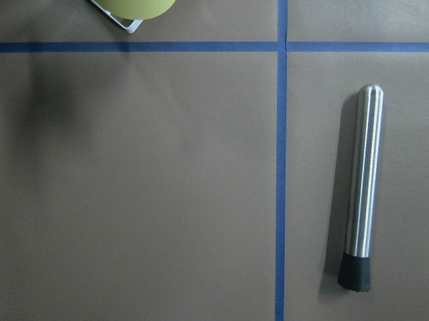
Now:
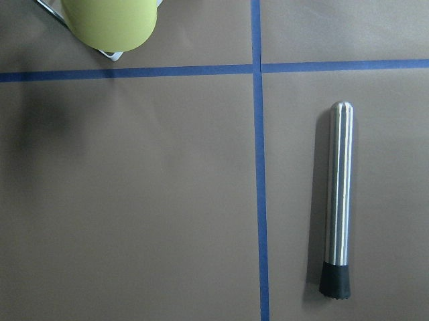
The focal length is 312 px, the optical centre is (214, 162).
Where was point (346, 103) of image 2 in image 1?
[376, 86]
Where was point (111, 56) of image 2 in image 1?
[128, 27]
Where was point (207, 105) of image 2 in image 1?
[227, 85]
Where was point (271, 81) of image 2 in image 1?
[296, 61]
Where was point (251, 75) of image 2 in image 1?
[276, 53]
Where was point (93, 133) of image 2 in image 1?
[105, 110]
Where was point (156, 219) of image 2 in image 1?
[170, 203]
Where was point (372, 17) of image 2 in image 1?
out of view
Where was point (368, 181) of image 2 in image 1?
[393, 171]
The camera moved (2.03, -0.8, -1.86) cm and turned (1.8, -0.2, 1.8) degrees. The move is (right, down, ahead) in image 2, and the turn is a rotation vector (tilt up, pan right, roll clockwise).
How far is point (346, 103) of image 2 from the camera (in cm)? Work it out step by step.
In image 1: (376, 86)
Lens distortion: small
Corrected for the turn = (376, 86) rotated by (-1.8, 0.2, -1.8) degrees = (374, 91)
Shift in x = 374 - 346 = 28 px
Pixels from centre = 374 - 214 = 160 px
Depth = (focal length * move right - pixels from centre * move ahead) / shift = (312 * 2.03 - 160 * (-1.86)) / 28 = (633.36 - (-297.6)) / 28 = 930.96 / 28 = 33.2 cm
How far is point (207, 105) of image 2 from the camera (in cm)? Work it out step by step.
In image 1: (227, 85)
Lens distortion: small
Corrected for the turn = (227, 85) rotated by (-1.8, 0.2, -1.8) degrees = (226, 95)
Shift in x = 226 - 207 = 19 px
Pixels from centre = 226 - 214 = 12 px
Depth = (focal length * move right - pixels from centre * move ahead) / shift = (312 * 2.03 - 12 * (-1.86)) / 19 = (633.36 - (-22.32)) / 19 = 655.68 / 19 = 34.5 cm
